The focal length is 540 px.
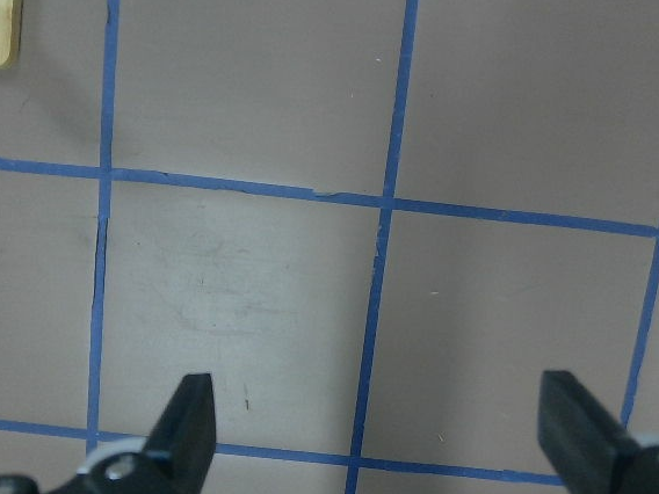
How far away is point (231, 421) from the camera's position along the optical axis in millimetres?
482

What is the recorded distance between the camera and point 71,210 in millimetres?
461

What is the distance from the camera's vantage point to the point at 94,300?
469 mm

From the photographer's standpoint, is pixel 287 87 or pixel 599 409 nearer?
pixel 599 409

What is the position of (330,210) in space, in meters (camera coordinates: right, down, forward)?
(0.001, -0.031, 0.462)

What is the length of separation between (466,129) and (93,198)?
0.323 meters

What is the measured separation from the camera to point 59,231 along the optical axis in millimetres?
463

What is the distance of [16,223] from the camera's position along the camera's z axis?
1.516 ft

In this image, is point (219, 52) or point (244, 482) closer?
point (219, 52)

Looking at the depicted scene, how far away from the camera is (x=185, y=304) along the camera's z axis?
18.51 inches

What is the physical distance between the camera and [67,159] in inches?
17.99

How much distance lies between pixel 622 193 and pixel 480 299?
5.93 inches

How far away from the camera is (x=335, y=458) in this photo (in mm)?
487

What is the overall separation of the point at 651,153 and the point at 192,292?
412 millimetres

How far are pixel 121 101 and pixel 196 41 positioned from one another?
8.1cm

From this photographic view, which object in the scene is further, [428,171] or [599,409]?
[428,171]

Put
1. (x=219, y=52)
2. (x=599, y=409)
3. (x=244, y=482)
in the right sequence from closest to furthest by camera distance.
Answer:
1. (x=599, y=409)
2. (x=219, y=52)
3. (x=244, y=482)

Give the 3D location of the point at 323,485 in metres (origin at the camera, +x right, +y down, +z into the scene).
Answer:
(-0.006, 0.219, 0.489)

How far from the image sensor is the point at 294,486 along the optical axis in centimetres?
48.9

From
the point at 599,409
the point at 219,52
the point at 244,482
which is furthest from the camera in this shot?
the point at 244,482

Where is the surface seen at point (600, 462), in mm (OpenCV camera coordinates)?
(53, 42, 105)

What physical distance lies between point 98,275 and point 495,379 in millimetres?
362

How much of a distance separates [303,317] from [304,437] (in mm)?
111
